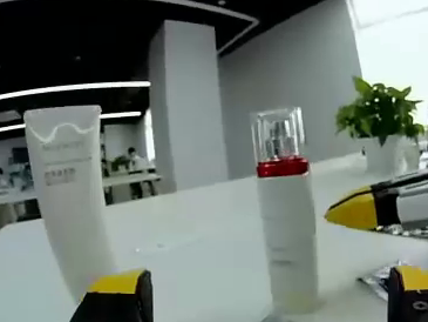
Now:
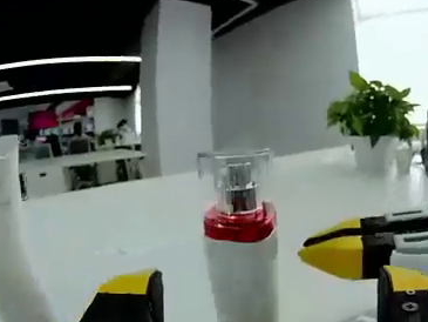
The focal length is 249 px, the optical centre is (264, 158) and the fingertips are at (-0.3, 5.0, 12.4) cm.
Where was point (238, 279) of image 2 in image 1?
[285, 212]
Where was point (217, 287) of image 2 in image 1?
[267, 224]
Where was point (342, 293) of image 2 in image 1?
[366, 247]
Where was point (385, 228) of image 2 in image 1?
[390, 186]
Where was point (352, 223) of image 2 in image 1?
[364, 189]
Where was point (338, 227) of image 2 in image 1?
[353, 193]
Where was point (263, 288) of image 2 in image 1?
[305, 220]
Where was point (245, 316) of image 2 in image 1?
[292, 245]
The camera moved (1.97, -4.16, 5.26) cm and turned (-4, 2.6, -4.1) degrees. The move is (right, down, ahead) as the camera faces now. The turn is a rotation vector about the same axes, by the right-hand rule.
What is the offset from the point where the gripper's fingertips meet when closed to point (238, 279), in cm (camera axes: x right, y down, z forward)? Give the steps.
Match in image 1: (285, 212)
Lens distortion: too large to triangulate
Estimated depth ≈ 12.6 cm
Right of the camera ≈ -1.4 cm
Down from the camera ≈ 6.6 cm
Offset = (right, down, depth) - fingertips = (-1.4, 6.6, 12.6) - (-0.3, 5.0, 12.4) = (-1.1, 1.6, 0.2) cm
Between the fingers? maybe
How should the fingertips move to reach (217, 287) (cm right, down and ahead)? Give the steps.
Match in image 1: (267, 224)
Lens distortion: too large to triangulate
Estimated depth ≈ 13.2 cm
Right of the camera ≈ -2.8 cm
Down from the camera ≈ 7.6 cm
Offset = (right, down, depth) - fingertips = (-2.8, 7.6, 13.2) - (-0.3, 5.0, 12.4) = (-2.5, 2.6, 0.8) cm
Between the fingers? no
